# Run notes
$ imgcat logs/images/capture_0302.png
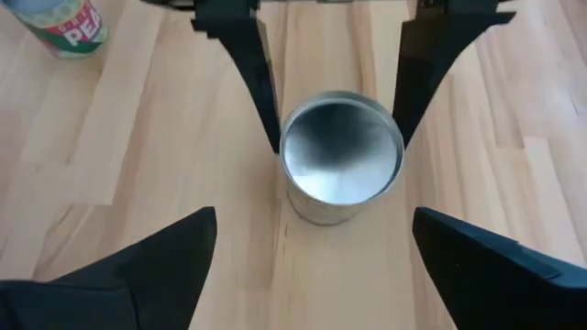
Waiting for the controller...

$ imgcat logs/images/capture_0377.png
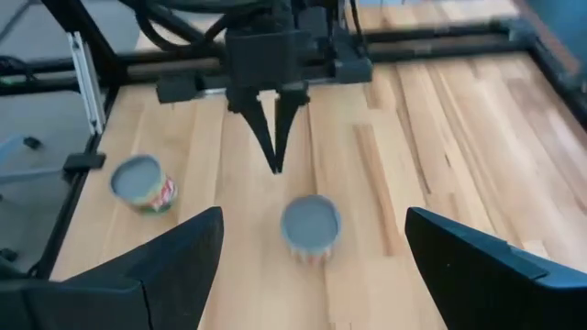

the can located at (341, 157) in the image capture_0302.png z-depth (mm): 163
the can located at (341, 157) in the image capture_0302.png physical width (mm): 67
